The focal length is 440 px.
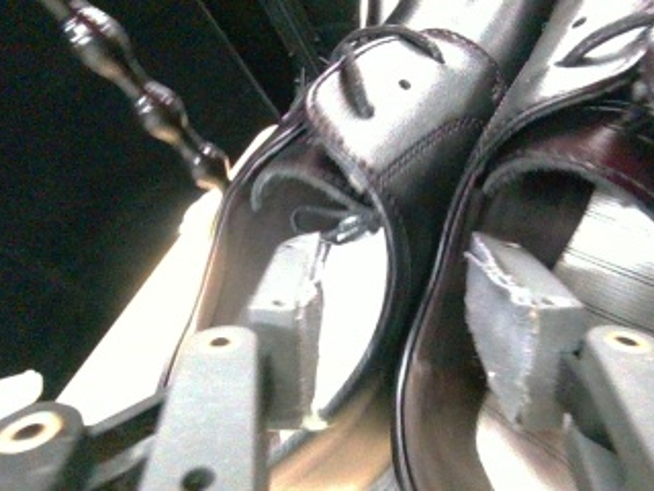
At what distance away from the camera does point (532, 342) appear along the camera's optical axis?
0.229 feet

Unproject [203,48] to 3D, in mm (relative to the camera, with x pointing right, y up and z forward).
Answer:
(-388, 624, 1432)

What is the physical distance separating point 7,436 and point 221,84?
62.70 inches

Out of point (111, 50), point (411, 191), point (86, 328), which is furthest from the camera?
point (86, 328)

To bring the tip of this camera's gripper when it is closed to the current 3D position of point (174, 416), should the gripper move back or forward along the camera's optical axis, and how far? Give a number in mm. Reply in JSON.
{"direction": "back", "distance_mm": 52}

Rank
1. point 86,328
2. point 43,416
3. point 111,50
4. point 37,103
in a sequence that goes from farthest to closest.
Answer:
point 86,328, point 37,103, point 111,50, point 43,416

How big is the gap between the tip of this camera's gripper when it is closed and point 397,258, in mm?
6

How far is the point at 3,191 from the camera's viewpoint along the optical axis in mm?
1044

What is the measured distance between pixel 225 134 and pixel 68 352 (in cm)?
83.1

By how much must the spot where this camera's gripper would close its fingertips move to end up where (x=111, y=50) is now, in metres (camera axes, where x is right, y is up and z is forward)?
(-0.090, 0.075, 0.044)

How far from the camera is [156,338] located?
45.4 cm

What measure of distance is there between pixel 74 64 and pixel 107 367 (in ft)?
3.030

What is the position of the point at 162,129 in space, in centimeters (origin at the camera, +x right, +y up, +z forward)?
(-6.0, 4.3, 16.8)

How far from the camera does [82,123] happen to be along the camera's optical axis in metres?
1.139

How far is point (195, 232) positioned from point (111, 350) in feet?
0.504

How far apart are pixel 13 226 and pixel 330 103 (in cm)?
120.0

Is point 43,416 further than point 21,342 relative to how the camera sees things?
No

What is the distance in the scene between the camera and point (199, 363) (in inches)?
2.71

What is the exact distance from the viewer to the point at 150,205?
1323mm

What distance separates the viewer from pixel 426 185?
0.119 m

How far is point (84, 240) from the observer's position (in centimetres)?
120.4

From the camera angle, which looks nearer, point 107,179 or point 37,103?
point 37,103

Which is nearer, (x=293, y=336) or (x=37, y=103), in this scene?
(x=293, y=336)

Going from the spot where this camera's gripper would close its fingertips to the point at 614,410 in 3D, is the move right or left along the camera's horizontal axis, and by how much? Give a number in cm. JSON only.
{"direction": "right", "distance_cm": 2.1}

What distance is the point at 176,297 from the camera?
1.568 feet

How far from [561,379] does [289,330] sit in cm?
4.6

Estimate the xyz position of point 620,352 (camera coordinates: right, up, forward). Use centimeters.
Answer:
(4.3, -1.6, 6.2)
